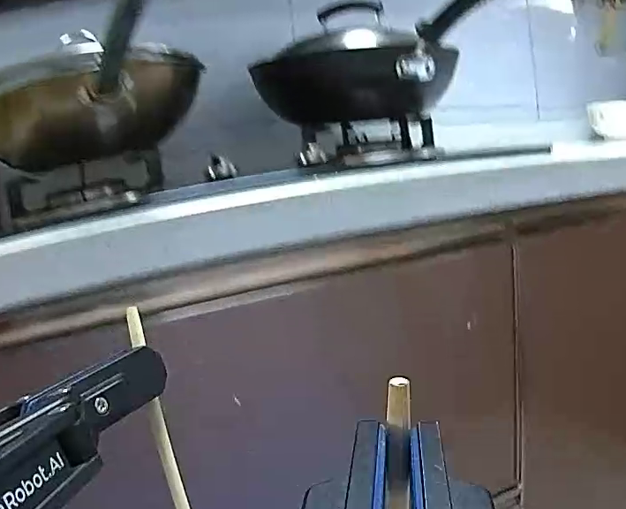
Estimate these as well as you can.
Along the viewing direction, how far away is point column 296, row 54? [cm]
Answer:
70.7 cm
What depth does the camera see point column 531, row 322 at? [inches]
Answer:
22.0 in
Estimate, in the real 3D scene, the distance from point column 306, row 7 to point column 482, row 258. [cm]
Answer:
71.4 cm
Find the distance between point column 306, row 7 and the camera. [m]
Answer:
1.003 m
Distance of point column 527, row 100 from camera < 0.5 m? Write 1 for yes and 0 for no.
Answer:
0
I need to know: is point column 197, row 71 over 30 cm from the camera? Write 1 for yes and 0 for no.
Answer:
1
